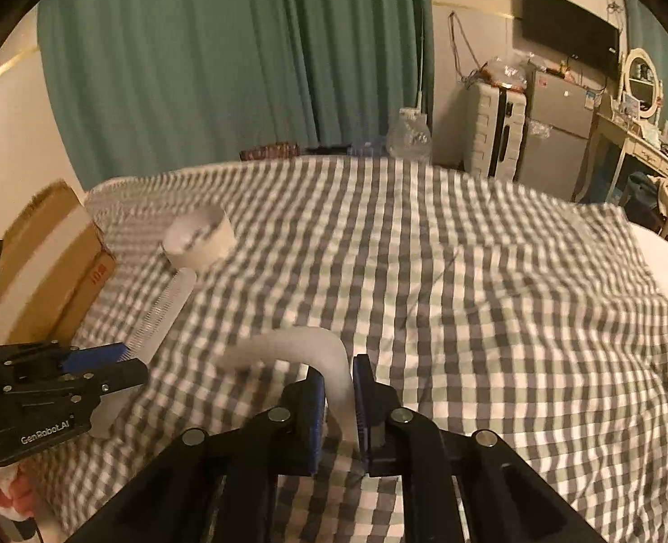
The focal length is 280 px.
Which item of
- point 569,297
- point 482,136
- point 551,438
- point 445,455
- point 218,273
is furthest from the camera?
point 482,136

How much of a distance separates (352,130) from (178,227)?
5.958ft

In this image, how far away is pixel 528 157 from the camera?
1111 mm

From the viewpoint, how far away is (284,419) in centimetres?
7.0

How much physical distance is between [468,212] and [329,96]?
5.914 feet

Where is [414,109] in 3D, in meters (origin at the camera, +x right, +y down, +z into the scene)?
(0.392, -0.813, 1.180)

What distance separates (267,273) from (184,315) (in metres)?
0.087

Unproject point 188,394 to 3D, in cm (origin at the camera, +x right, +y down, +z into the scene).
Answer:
(-11.0, 9.0, 17.3)

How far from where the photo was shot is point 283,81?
1475 mm

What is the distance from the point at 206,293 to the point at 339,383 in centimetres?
17.5

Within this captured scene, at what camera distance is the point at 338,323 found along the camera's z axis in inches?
7.86

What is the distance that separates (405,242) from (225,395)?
0.196m

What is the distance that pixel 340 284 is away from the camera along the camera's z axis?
223mm

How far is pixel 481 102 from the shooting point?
1028mm

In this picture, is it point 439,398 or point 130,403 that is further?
point 130,403

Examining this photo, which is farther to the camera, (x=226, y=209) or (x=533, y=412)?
(x=226, y=209)

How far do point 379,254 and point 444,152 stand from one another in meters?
1.737

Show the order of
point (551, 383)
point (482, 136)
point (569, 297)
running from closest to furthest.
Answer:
point (551, 383) → point (569, 297) → point (482, 136)

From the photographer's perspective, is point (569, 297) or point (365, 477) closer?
point (365, 477)

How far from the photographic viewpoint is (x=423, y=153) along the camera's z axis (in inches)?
49.24

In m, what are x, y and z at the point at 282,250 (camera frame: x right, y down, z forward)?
(-0.049, -0.021, 0.262)

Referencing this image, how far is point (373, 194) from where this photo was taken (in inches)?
11.76

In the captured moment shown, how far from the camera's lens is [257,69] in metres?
1.220
